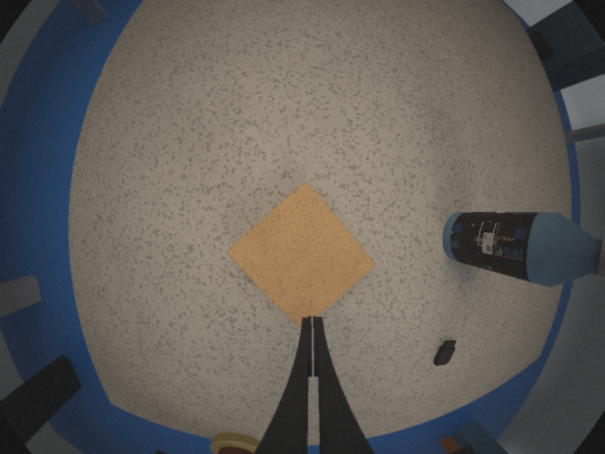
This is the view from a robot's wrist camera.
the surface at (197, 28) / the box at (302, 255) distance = 320 millimetres
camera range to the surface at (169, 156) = 193 millimetres
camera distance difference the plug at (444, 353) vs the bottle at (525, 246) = 115 millimetres
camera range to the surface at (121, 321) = 194 millimetres
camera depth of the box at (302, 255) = 183 millimetres
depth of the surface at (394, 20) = 207 millimetres
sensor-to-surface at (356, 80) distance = 207 millimetres
